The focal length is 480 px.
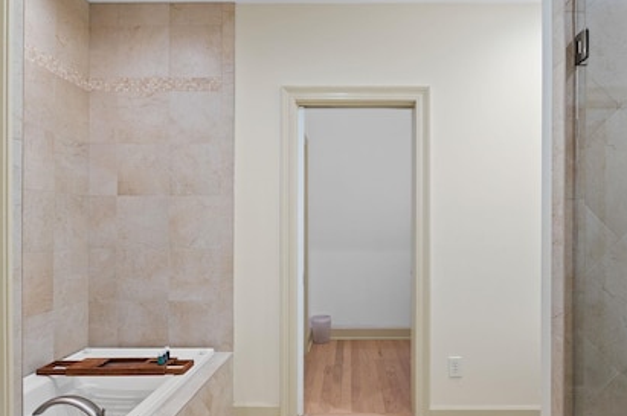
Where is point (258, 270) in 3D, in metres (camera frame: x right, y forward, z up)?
(-0.33, 3.00, -0.39)

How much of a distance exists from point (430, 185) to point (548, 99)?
124 centimetres

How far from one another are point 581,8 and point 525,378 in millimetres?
2185

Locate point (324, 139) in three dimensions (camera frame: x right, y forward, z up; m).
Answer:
(0.13, 5.28, 0.74)

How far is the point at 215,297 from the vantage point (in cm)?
300

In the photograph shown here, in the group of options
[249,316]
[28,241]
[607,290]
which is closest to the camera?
[607,290]

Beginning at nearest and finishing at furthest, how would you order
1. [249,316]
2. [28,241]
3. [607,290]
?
1. [607,290]
2. [28,241]
3. [249,316]

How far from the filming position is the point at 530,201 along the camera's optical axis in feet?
9.44

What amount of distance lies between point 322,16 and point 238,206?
1285 mm

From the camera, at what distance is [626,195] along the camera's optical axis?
135 cm

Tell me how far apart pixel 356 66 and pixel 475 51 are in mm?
734

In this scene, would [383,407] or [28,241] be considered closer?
[28,241]

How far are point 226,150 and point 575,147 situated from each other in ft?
6.67

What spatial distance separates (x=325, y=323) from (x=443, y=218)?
248cm

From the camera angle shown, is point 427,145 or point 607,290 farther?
point 427,145

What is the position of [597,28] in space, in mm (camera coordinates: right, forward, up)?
(888, 1468, 561)

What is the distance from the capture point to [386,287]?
5.24 metres

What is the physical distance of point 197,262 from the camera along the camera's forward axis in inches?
119

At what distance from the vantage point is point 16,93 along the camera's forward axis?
1.07 metres

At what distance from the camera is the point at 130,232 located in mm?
3059

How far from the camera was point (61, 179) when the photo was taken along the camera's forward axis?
2819 millimetres

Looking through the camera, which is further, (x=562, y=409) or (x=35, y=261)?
(x=35, y=261)

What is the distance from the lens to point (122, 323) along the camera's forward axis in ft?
9.97
